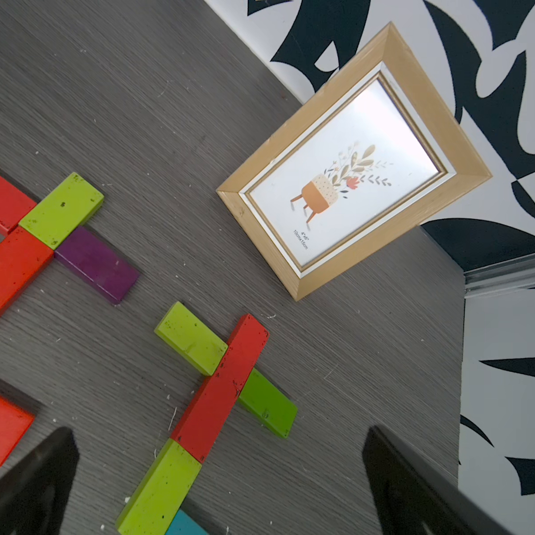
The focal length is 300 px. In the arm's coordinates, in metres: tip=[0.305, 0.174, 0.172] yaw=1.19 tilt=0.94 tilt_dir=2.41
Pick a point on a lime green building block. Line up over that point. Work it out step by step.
Lime green building block: at (154, 504)
Where the gripper would land: (137, 418)
Error right in the picture ~ 0.015 m
Error up in the picture ~ -0.050 m
Picture right, in the arm's axes = (cos(yaw), sin(yaw)) = (cos(1.19), sin(1.19)) = (0.372, 0.928)
Picture up, in the arm's axes = (-sin(yaw), cos(yaw)) = (-0.928, 0.372)
Move = error right * picture right + error up * picture up = 0.015 * (0.372, 0.928) + (-0.050) * (-0.928, 0.372) = (0.052, -0.005) m
Target = tip + move = (0.305, 0.174) + (0.052, -0.005) = (0.357, 0.169) m
Length of the move = sqrt(0.052**2 + (-0.005)**2) = 0.052 m
Lined up before moving (within 0.02 m)? 0.052 >= 0.02, so no
